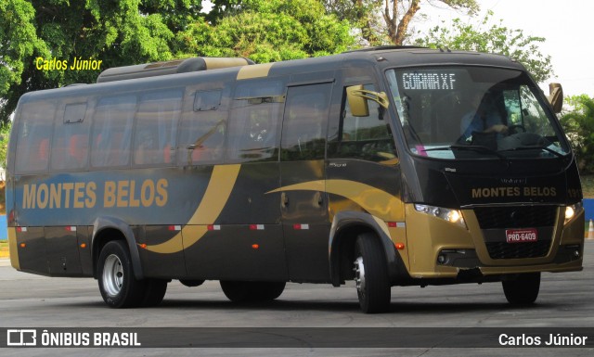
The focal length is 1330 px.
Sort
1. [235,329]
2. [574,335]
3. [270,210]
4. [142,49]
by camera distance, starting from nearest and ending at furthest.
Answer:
[574,335] < [235,329] < [270,210] < [142,49]

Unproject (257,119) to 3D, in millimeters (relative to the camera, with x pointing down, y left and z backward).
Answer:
(-724, 481, -16234)

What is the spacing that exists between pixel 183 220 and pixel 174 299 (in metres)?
2.85

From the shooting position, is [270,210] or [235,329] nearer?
[235,329]

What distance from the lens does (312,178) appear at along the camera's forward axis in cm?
1523

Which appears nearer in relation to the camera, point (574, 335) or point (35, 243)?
point (574, 335)

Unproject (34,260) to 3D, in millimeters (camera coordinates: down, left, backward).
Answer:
(1196, 3841, -19500)

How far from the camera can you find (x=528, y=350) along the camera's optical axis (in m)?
10.3

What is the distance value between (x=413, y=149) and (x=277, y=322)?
7.70 feet

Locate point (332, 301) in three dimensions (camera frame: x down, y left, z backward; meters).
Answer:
(1.64, -0.47, -17.67)

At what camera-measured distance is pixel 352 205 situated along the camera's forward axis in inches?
575

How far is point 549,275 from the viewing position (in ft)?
73.1

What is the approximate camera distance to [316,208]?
1517cm

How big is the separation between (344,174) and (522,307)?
2.49 meters

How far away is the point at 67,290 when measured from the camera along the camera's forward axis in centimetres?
2289

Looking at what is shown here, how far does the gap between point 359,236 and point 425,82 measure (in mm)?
1838

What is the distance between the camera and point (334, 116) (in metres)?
15.0

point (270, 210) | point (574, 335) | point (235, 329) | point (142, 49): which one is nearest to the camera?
point (574, 335)

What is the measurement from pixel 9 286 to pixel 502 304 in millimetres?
11095

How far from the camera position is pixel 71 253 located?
1902cm

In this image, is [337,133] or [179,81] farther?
[179,81]

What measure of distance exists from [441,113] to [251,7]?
3670 cm

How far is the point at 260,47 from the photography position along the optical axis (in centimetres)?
4778
